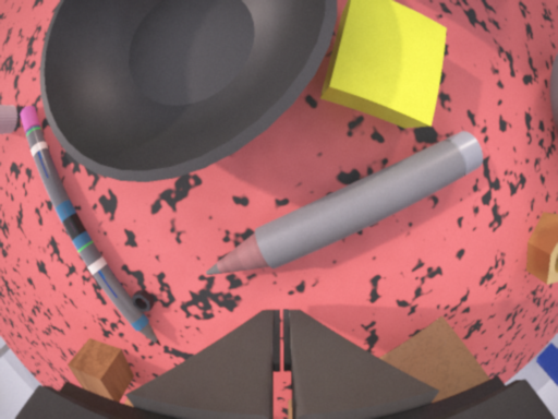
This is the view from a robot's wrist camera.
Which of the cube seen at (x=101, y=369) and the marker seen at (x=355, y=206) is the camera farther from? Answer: The cube.
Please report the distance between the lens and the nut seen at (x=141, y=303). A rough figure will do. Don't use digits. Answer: Ten centimetres.
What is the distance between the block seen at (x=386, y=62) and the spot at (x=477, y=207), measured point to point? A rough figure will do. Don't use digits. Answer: Eight centimetres.
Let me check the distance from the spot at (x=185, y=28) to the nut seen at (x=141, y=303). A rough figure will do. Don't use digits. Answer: Twelve centimetres.
